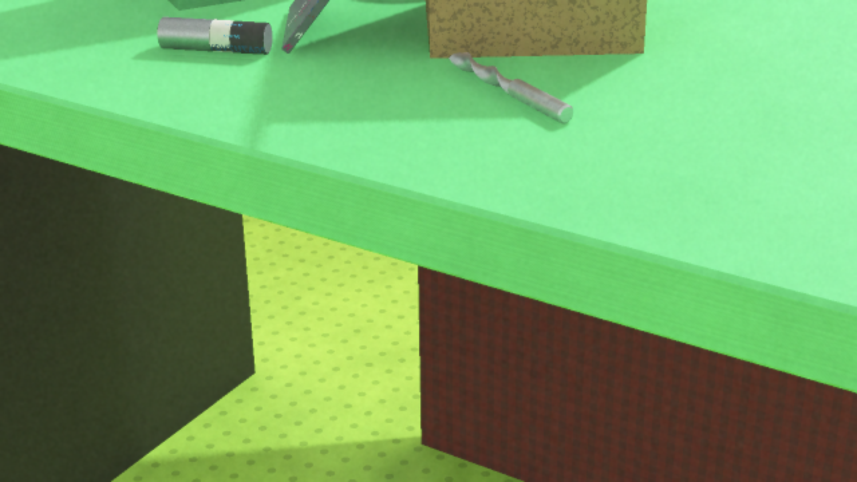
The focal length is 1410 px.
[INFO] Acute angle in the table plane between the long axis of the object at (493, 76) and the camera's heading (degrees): 32
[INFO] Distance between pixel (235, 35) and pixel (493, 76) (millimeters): 121
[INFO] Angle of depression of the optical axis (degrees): 28
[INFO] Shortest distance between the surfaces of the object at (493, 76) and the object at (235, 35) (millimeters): 83
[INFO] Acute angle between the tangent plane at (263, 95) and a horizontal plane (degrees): 0
